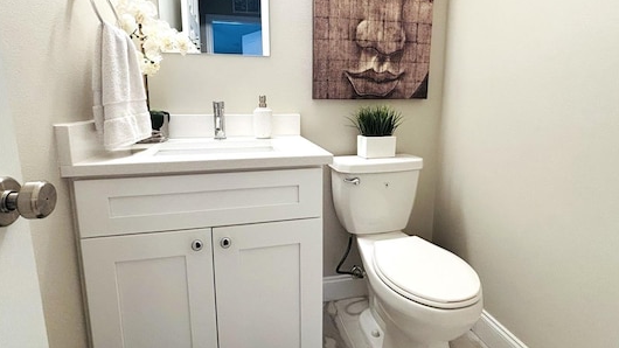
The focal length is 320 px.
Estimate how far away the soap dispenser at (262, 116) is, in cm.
138.7
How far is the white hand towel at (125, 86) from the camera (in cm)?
91.7
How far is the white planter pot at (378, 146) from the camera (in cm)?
143.9
